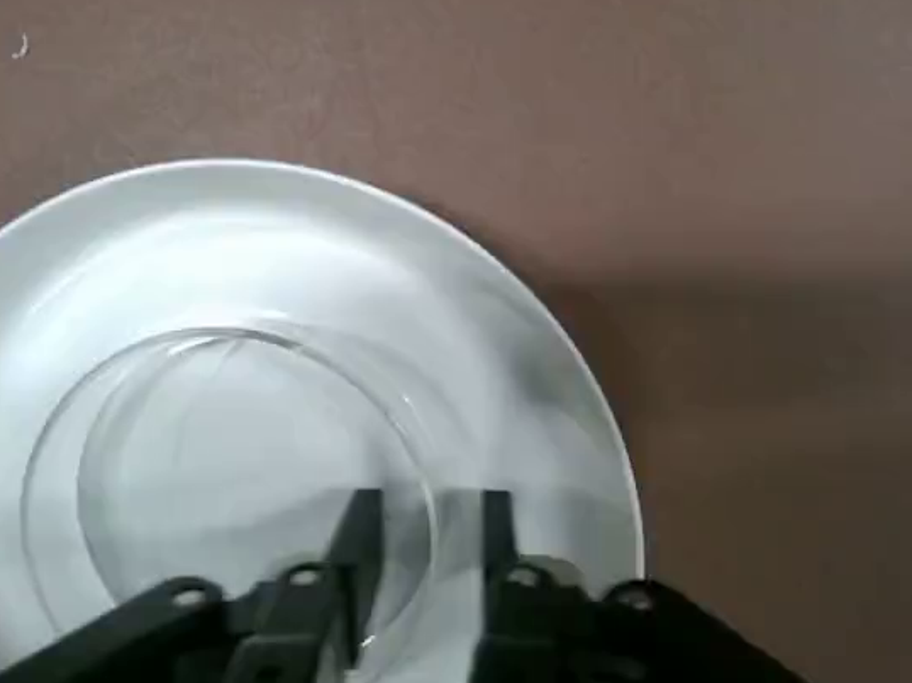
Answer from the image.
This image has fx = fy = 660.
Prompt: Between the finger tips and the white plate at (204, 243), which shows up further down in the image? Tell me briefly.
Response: In the image, the finger tips appear further down.

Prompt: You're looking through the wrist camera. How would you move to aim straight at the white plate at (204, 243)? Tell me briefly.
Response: Just 5.4 centimetres left and 6.7 centimetres up.

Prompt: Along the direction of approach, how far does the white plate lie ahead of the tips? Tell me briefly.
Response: About 0.7 centimetres.

